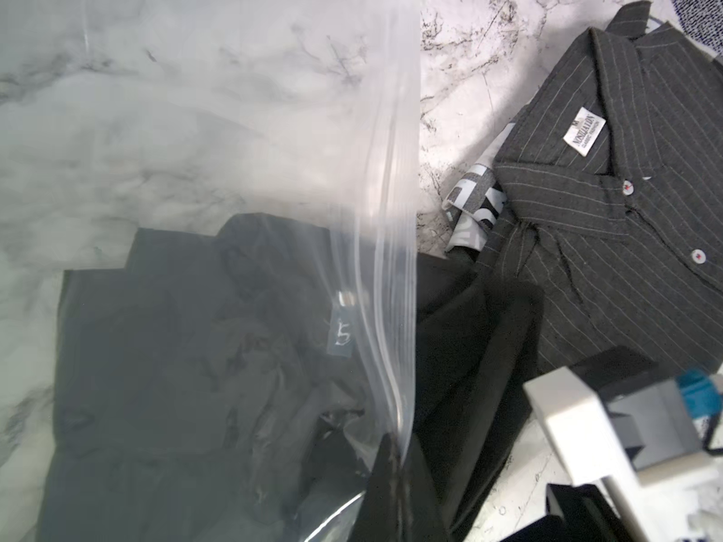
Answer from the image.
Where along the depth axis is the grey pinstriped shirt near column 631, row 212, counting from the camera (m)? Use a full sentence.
The distance between the lens and the grey pinstriped shirt near column 631, row 212 is 0.220m.
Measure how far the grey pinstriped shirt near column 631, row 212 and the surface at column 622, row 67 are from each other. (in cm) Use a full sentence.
The actual distance between the grey pinstriped shirt near column 631, row 212 and the surface at column 622, row 67 is close to 10.8cm.
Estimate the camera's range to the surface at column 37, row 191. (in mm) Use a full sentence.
The distance from the camera to the surface at column 37, row 191 is 181mm.
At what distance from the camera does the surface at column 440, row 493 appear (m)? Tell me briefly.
The depth of the surface at column 440, row 493 is 0.143m.
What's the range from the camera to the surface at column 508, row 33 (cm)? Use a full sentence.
The surface at column 508, row 33 lies at roughly 25.8cm from the camera.
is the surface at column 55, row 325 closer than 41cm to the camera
yes
